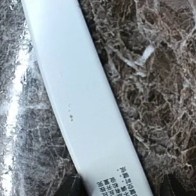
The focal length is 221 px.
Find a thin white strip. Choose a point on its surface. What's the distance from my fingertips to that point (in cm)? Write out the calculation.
Where the fingertips would meet: pixel (121, 184), depth ≈ 9.4 cm
Thin white strip: pixel (79, 105), depth ≈ 9.7 cm
Forward = object depth − fingertip depth = 9.7 − 9.4 = 0.3 cm
Right of the fingertips ≈ -1.9 cm
Down from the fingertips ≈ -3.7 cm
Straight-line distance = √(forward² + right² + down²) = √(0.3² + (-1.9)² + (-3.7)²) = 4.2 cm
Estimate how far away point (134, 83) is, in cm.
10.3
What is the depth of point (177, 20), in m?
0.107
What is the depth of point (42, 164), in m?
0.097
